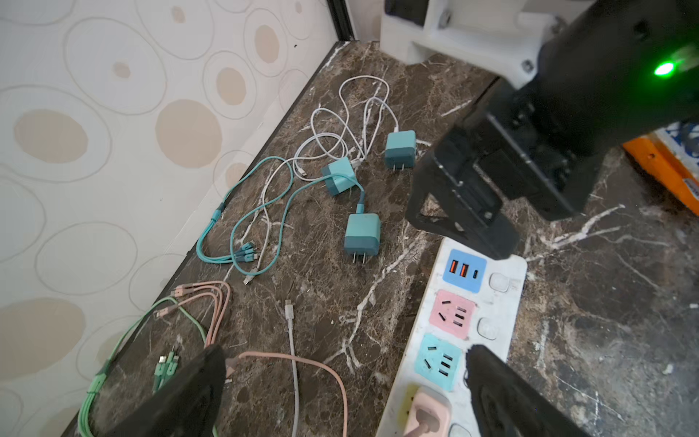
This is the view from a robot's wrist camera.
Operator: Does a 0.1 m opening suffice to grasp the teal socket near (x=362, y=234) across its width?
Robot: Yes
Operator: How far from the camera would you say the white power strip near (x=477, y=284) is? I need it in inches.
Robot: 9.3 in
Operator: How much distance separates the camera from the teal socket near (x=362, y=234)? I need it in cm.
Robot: 30.4 cm
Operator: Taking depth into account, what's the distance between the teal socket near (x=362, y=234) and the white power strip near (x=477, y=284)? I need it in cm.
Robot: 13.3 cm
